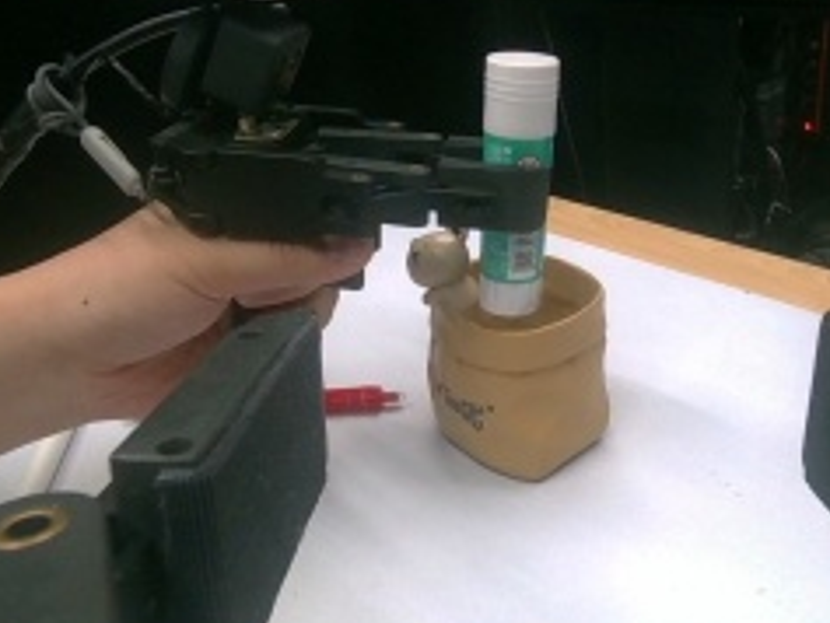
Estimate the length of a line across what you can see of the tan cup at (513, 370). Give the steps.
Physical span ≈ 7.8 cm
Edges: (428, 373), (603, 367)
Span in pixels = √((603 − 428)² + (373 − 367)²) = 175 px
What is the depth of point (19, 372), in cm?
25.6
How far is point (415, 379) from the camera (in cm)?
41.6
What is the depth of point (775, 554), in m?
0.286
